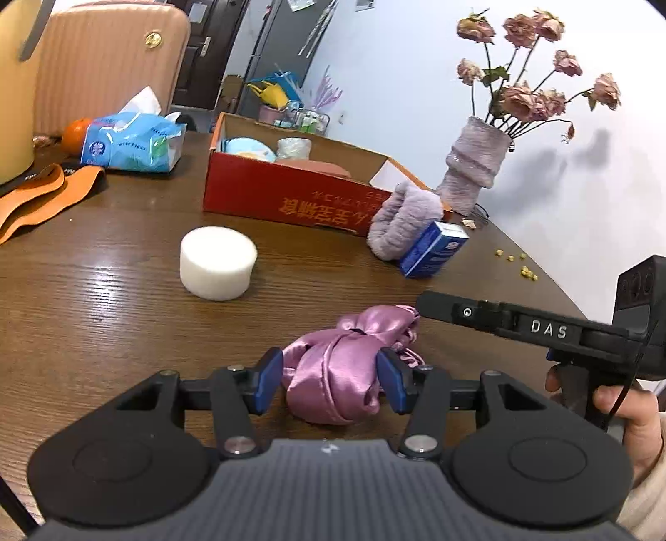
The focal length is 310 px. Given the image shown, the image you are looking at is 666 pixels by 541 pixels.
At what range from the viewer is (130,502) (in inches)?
1.36

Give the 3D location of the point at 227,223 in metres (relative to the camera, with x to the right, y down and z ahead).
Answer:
(-0.110, -0.057, 0.314)

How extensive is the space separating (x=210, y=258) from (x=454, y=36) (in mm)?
1404

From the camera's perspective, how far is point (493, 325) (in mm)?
156

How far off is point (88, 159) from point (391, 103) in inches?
56.83

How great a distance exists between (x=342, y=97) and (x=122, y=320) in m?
2.09

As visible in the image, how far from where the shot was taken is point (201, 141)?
49.9 centimetres

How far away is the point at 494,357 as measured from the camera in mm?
298

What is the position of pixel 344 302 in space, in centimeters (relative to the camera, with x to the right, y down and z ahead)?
(1.2, 2.2, 28.3)

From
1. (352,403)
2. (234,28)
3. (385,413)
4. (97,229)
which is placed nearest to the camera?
(352,403)

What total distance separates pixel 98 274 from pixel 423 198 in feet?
1.07

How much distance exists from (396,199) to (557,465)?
13.10 inches

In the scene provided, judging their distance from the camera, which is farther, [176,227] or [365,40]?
[365,40]

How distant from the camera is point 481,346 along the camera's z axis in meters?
0.31

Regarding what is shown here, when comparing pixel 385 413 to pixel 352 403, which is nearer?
pixel 352 403

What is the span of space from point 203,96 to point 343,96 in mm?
3043

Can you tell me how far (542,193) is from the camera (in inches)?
27.19

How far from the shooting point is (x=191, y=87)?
355.0 centimetres

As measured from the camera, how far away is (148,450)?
0.163 ft

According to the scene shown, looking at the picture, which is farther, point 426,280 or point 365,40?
point 365,40

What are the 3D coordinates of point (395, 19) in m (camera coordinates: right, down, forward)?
(0.372, -1.502, 1.317)

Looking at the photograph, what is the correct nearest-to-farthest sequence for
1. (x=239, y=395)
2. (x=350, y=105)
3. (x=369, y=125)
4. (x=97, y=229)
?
(x=239, y=395)
(x=97, y=229)
(x=369, y=125)
(x=350, y=105)

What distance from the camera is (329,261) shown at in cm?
32.8
